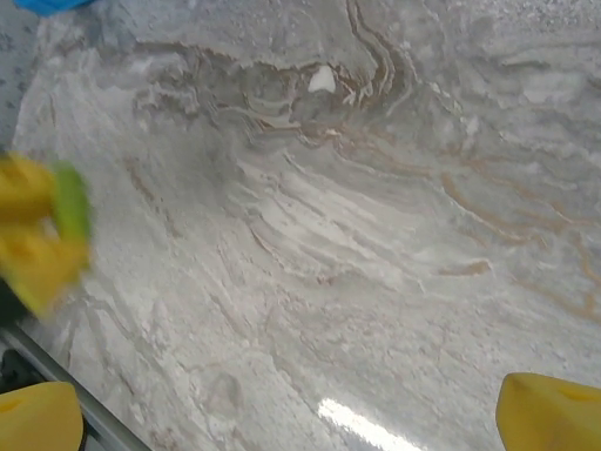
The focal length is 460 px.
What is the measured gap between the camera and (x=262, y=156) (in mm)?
319

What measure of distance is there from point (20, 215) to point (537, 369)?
9.62 inches

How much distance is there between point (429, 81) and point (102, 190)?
13.21 inches

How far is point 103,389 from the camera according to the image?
401 mm

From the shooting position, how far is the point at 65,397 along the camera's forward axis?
0.09 metres

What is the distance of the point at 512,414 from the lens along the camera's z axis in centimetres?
9.0

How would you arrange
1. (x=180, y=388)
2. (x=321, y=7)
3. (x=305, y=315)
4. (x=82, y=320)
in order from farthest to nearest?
(x=82, y=320) → (x=180, y=388) → (x=321, y=7) → (x=305, y=315)

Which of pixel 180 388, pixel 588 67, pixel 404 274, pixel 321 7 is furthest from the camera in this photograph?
pixel 180 388

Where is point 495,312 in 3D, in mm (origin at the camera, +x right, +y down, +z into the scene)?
(90, 40, 213)

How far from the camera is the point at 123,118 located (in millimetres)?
441

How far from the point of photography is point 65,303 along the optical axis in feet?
1.53

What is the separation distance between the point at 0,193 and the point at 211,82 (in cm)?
20.2

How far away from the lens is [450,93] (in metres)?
0.24

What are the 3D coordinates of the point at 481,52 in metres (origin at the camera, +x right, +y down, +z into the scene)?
(0.091, -0.087, 0.233)

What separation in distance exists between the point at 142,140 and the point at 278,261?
0.20 metres

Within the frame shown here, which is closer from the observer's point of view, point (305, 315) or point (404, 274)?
point (404, 274)

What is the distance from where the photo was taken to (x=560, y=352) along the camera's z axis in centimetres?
19.6

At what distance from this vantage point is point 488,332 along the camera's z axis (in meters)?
0.21

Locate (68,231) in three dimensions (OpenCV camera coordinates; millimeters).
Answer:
(-106, 3, 205)

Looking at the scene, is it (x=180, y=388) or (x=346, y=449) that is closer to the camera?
(x=346, y=449)

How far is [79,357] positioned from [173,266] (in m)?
0.17

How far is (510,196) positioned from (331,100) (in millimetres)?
124

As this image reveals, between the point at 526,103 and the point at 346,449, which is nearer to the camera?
the point at 526,103
